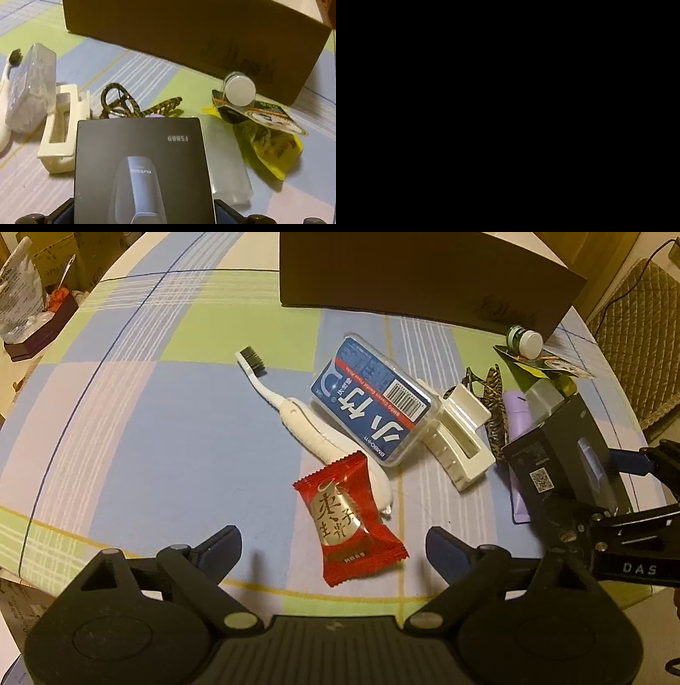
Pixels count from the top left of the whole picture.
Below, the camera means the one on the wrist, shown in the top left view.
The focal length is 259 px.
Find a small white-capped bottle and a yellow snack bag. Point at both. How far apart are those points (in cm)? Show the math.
Small white-capped bottle: at (239, 90), depth ≈ 22.9 cm
Yellow snack bag: at (273, 140), depth ≈ 22.7 cm
Gap across the image ≈ 5.8 cm
Depth gap = 22.9 - 22.7 = 0.2 cm
Straight-line distance = √(gap across the image² + depth gap²) = √(5.8² + 0.2²) = 5.8 cm
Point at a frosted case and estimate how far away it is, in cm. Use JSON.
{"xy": [227, 168], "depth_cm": 19.7}
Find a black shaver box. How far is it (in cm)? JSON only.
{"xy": [145, 186], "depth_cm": 12.7}
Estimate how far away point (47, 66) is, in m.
0.212
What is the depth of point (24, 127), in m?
0.214
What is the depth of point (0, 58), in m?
0.315
